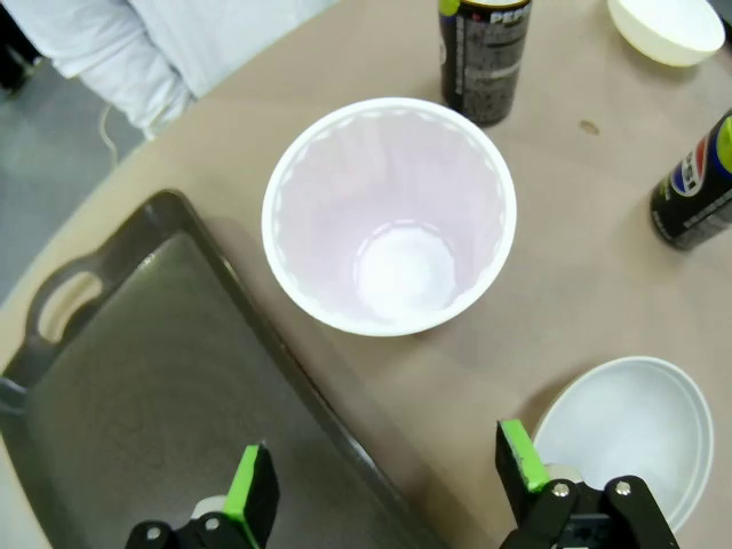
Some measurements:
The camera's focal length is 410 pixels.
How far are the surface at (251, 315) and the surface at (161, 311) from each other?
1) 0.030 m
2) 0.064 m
2)
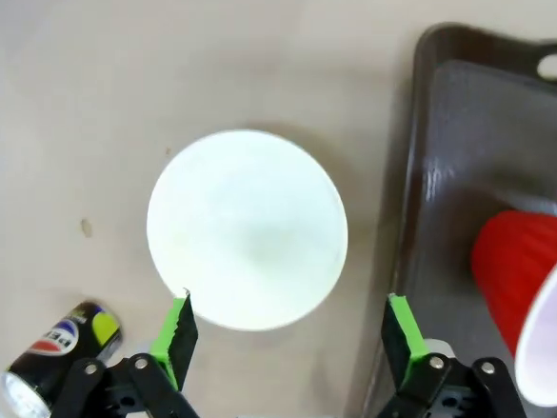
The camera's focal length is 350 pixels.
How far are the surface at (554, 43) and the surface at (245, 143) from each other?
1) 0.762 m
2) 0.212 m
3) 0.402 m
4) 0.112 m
2)
